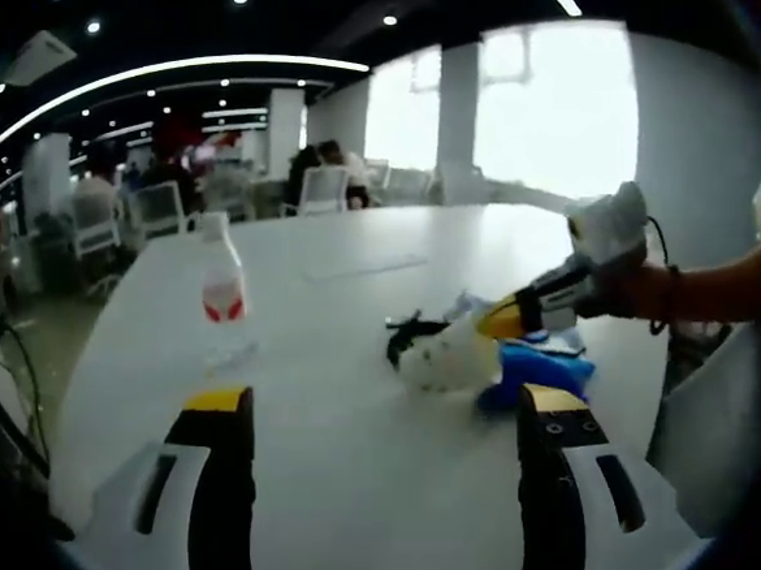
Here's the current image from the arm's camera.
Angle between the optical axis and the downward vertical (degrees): 64
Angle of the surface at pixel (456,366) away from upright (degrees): 17
